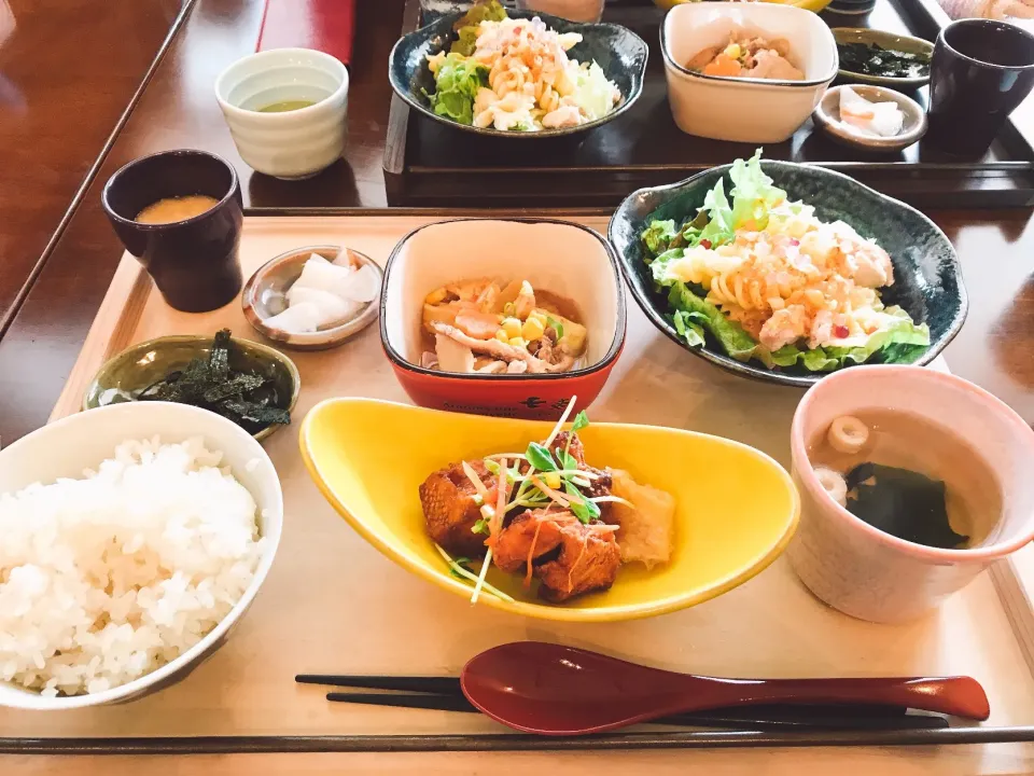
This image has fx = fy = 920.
The longest measurement of the red lacquer spoon is around 181 mm.
The depth of the simmered pork dish seen at (547, 516) is 327 mm.
The depth of the black chopsticks is 314 mm.
The width across the red square lacquer bowl seen at (503, 260) works out to 109 mm.
